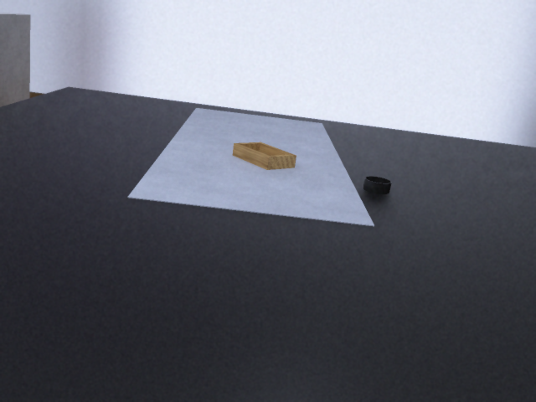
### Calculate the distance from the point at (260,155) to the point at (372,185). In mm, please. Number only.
150

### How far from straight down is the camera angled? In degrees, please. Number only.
73

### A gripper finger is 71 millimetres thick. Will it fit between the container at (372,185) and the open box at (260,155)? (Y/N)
Y

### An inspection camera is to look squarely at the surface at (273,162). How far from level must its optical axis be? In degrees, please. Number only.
0

